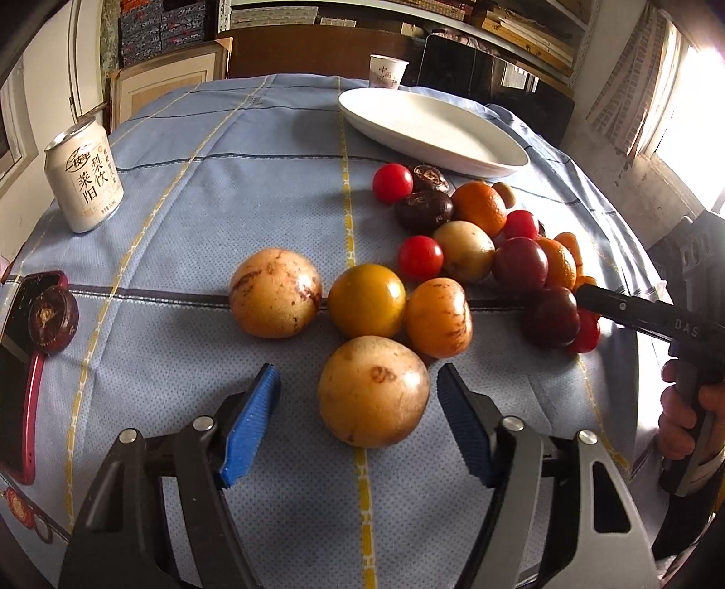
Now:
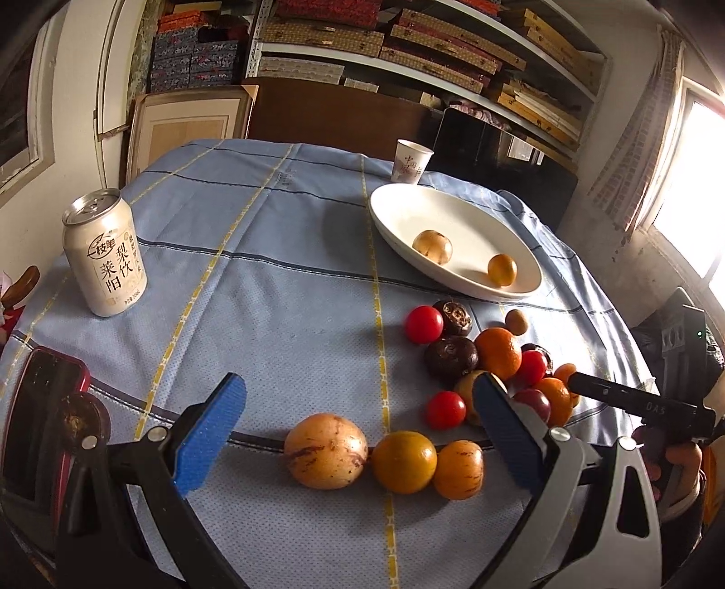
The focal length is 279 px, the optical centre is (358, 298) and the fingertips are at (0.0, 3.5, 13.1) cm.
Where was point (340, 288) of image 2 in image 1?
[308, 166]
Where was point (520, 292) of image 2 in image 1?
[504, 164]
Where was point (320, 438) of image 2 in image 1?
[259, 263]
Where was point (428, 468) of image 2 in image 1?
[394, 300]
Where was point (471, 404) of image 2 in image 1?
[449, 250]
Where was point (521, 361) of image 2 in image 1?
[507, 218]
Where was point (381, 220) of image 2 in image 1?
[349, 110]
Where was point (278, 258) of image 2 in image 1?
[248, 152]
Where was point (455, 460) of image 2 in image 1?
[428, 292]
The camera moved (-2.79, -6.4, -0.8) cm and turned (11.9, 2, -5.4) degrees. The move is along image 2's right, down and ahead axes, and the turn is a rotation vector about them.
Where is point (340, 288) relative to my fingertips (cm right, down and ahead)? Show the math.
Match in image 1: (308, 166)
Lens distortion: too large to triangulate
Depth by eye: about 25.4 cm
Right of the camera = (x - centre x) * depth / focal length = (340 - 358) * 25.4 / 279 = -1.6 cm
Down from the camera = (y - centre y) * depth / focal length = (288 - 298) * 25.4 / 279 = -0.9 cm
Offset = (right, down, depth) - fingertips = (-1.6, -0.9, 25.4) - (0.0, 3.5, 13.1) = (-1.6, -4.4, 12.3) cm
Between the fingers? no
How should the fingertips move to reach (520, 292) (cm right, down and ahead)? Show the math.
Match in image 1: (504, 164)
Lens distortion: too large to triangulate
Depth by eye: about 30.2 cm
Right of the camera: about 19.9 cm
Down from the camera: about -0.8 cm
Offset = (right, down, depth) - fingertips = (19.9, -0.8, 30.2) - (0.0, 3.5, 13.1) = (19.9, -4.3, 17.1) cm
Between the fingers? no
